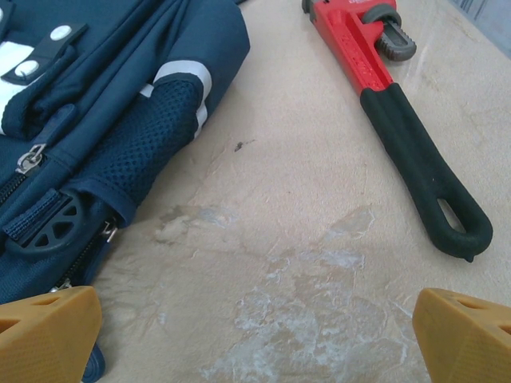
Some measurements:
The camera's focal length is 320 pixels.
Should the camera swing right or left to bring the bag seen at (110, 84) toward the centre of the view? Left.
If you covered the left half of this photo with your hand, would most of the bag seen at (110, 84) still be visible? No.
